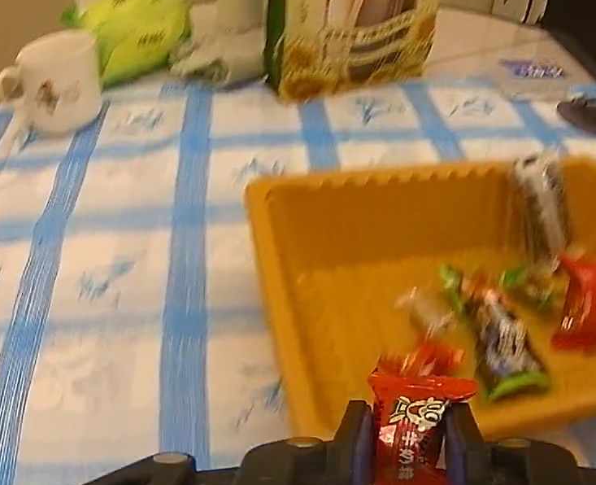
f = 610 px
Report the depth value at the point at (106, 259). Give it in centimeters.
44.5 centimeters
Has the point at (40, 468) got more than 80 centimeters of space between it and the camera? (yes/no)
No
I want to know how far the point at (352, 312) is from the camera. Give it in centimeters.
40.0 centimeters
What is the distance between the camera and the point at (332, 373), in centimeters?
36.2 centimeters
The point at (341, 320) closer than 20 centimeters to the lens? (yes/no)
No
